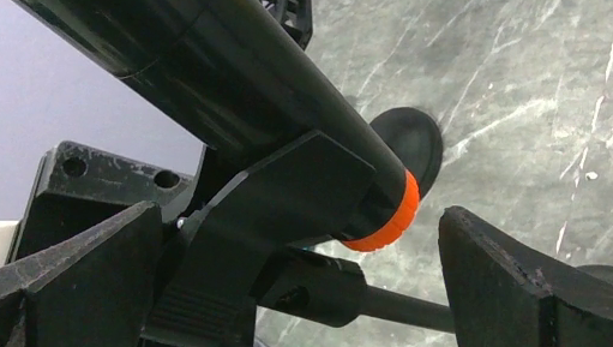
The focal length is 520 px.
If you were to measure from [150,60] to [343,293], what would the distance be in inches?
4.35

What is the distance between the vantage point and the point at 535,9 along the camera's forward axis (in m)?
0.450

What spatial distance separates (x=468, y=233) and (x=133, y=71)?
0.088 metres

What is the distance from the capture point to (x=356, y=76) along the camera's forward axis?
61.9 centimetres

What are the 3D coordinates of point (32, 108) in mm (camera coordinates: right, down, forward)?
(-333, -79, 638)

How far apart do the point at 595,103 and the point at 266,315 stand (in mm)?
417

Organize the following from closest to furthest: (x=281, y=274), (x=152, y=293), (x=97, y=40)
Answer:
(x=97, y=40) → (x=152, y=293) → (x=281, y=274)

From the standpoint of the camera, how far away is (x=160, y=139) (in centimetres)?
73.4

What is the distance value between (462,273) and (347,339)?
41.3 centimetres

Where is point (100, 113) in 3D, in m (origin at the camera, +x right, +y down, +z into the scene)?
(-0.269, -0.079, 0.684)

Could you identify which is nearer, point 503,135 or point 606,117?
point 606,117

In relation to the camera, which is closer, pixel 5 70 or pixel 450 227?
pixel 450 227

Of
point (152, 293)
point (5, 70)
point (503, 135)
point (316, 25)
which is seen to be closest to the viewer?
point (152, 293)

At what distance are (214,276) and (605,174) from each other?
1.058ft

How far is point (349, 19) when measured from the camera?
664 millimetres

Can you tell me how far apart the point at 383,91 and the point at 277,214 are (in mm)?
443

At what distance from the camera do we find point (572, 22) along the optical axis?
41.9 cm

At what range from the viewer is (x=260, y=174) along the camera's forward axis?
5.78 inches

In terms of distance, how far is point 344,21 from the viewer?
672 mm

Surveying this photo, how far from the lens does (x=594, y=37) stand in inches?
15.76

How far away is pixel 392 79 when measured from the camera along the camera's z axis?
1.865 feet

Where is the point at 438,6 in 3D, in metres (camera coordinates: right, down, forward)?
(0.141, -0.178, 0.545)

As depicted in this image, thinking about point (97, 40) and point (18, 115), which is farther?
point (18, 115)
